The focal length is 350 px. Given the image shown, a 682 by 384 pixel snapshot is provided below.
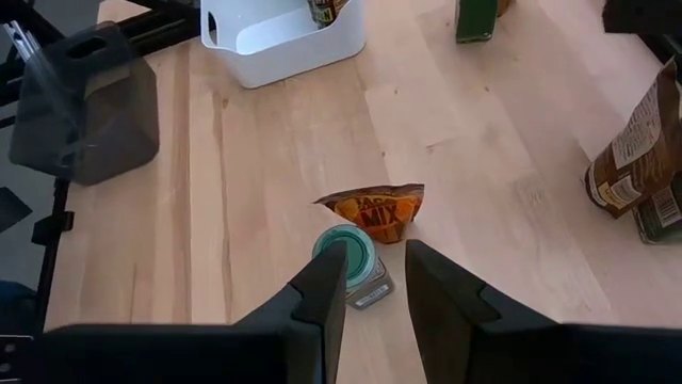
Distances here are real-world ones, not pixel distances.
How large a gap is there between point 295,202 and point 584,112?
31.5cm

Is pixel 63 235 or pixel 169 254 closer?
pixel 169 254

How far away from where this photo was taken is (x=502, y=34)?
412 mm

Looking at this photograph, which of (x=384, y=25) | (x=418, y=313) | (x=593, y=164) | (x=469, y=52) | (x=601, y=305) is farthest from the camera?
(x=384, y=25)

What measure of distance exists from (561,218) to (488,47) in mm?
219

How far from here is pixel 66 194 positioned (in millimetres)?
463

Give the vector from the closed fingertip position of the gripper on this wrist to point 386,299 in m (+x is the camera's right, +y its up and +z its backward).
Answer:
(0.030, -0.080, -0.211)

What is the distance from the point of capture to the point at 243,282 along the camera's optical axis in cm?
35.6

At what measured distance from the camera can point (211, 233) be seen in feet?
1.275

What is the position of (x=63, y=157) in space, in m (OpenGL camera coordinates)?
(-0.319, 0.040, -0.391)

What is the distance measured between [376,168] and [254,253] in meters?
0.160

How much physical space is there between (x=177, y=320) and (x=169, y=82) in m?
0.345

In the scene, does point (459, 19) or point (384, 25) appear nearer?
point (459, 19)

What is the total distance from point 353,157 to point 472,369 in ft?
1.094

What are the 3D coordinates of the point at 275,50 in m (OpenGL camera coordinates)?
(-0.079, 0.168, -0.409)

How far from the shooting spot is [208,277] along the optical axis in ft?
1.203

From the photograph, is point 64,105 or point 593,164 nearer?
point 593,164

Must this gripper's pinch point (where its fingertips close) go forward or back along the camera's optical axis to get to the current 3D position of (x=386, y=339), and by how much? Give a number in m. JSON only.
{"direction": "forward", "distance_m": 0.196}

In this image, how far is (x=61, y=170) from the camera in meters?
0.409

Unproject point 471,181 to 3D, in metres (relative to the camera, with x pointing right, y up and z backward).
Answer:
(0.130, 0.011, -0.347)

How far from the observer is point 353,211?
11.70 inches

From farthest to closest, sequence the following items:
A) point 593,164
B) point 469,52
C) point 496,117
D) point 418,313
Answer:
point 469,52
point 496,117
point 593,164
point 418,313

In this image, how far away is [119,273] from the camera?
393mm

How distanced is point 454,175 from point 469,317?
0.308 meters

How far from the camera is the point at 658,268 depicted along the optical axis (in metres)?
0.282

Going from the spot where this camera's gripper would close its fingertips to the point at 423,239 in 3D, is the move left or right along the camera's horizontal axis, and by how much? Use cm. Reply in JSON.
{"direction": "right", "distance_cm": 6.8}

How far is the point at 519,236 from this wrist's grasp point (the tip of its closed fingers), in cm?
25.8
